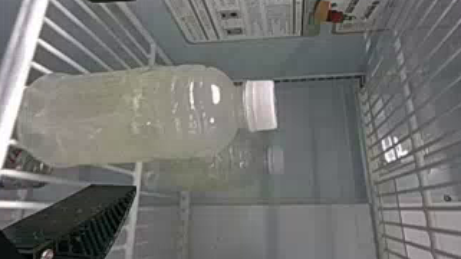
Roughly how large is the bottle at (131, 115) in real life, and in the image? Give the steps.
Actual size ≈ 15.3 cm
Endpoints: (18, 123), (275, 105)
Size in pixels = √((275 - 18)² + (123 - 105)²) = 258 px
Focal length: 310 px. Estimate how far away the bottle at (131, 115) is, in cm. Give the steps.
Depth = focal length × actual size / size in pixels = 310 × 15.3 / 258 = 18.4 cm
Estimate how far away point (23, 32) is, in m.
0.192
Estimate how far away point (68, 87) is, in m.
0.190
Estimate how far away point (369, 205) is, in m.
0.442
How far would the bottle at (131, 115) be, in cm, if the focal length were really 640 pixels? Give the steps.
Depth = focal length × actual size / size in pixels = 640 × 15.3 / 258 = 38.0 cm
